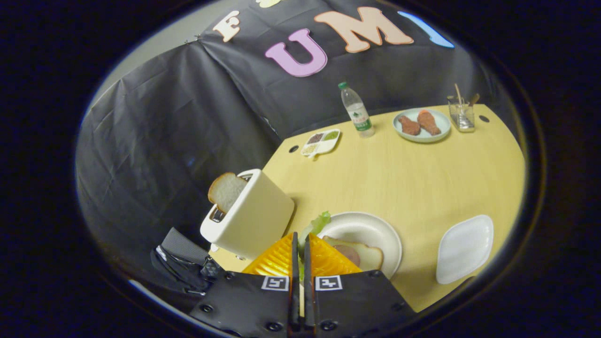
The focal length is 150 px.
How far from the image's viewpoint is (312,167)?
538 mm

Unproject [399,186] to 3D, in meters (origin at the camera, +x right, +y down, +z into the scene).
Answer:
(0.220, 0.030, 0.306)

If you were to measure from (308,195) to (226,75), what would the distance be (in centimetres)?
100.4

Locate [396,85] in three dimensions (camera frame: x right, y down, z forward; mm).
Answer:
(433, -484, 504)

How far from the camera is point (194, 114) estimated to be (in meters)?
0.685

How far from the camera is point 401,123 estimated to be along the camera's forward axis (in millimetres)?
445

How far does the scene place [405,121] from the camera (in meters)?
0.432

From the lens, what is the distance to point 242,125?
0.879 meters

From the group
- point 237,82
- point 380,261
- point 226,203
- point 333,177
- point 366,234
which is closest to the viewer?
point 380,261

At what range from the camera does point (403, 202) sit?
0.893 feet

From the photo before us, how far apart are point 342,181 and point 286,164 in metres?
0.309

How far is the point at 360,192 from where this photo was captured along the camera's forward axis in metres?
0.355

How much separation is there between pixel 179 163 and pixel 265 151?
0.582 metres

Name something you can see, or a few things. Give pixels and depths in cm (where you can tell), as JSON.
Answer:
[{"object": "white toaster", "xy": [251, 218], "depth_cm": 28.3}, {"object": "yellow table", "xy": [404, 178], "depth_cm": 31.4}, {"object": "white round plate", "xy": [371, 228], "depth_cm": 25.9}, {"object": "leafy greens", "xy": [317, 224]}, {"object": "dark bag", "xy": [185, 262]}, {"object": "water bottle", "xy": [357, 111]}]

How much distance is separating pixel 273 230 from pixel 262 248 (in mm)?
55

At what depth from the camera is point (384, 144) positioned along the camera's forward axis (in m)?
0.438

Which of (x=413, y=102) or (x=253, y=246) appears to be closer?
(x=253, y=246)

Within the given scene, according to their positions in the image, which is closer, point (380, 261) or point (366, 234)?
point (380, 261)
